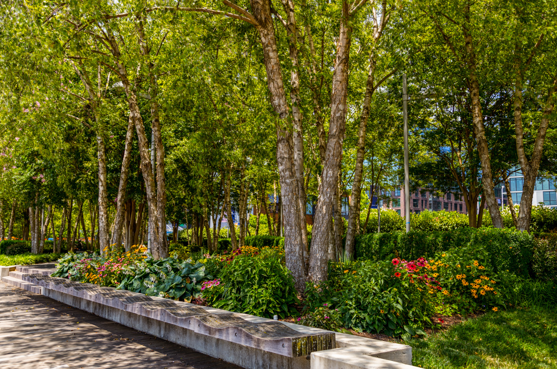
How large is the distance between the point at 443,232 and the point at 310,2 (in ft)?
26.0

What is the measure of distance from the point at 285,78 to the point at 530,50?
899cm

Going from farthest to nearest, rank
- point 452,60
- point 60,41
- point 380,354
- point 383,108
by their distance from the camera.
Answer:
point 383,108, point 452,60, point 60,41, point 380,354

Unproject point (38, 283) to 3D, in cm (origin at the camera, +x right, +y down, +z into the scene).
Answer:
(-734, 303, 1247)

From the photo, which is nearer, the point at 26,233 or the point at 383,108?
the point at 383,108

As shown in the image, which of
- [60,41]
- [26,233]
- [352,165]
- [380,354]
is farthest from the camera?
[26,233]

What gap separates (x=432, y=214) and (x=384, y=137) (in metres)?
13.5

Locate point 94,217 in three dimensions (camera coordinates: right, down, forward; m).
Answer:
(-15.60, 2.81, 34.56)

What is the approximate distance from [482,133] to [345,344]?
10864mm

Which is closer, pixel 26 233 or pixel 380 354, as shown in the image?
pixel 380 354

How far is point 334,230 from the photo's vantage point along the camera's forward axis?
14938 millimetres

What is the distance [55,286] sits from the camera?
416 inches

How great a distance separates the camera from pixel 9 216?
39875 mm

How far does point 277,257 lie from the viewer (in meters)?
10.8

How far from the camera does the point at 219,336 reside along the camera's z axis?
5.22 m

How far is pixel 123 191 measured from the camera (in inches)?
630

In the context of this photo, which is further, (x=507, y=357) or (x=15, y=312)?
(x=15, y=312)

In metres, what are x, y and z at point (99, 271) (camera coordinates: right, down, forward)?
(-4.63, 2.25, 10.55)

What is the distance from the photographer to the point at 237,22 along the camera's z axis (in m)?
10.4

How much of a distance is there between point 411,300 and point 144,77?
37.0 ft

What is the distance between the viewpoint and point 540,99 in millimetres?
16109

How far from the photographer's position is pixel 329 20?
11.9 metres

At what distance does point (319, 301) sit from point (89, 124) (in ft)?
51.0
